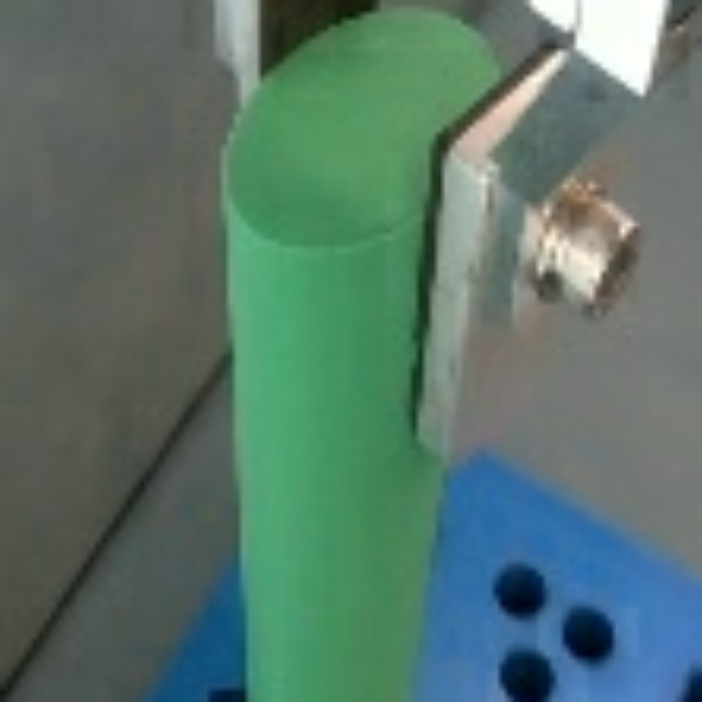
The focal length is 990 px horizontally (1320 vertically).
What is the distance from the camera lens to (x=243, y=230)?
0.121 metres

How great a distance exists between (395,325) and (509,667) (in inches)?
9.47

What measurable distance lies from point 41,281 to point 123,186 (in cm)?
5.3

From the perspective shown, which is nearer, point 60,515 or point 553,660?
point 553,660

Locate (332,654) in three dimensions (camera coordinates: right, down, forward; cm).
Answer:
(-0.3, 4.0, 17.0)

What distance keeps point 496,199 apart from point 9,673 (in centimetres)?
32.9

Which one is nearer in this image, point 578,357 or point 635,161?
point 578,357

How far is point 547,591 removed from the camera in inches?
13.96

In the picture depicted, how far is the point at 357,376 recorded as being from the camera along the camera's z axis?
128 millimetres

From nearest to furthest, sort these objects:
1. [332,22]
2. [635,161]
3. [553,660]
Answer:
[332,22] < [553,660] < [635,161]

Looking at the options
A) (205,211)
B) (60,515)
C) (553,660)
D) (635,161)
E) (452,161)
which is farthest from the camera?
(635,161)

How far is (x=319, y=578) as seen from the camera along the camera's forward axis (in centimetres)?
15.7

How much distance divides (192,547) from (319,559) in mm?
279

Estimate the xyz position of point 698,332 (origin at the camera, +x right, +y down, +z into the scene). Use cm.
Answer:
(16.8, -0.6, 48.9)

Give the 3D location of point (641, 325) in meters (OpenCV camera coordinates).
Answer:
(0.141, -0.008, 0.491)

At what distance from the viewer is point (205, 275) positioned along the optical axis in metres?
0.468

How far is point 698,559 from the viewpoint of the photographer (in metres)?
0.421

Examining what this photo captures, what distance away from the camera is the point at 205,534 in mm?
425

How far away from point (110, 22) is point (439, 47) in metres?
0.341

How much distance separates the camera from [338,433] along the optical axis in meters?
0.134

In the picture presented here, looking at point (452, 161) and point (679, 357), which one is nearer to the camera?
point (452, 161)

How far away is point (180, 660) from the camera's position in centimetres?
33.8

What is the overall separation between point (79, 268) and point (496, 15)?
0.306 meters
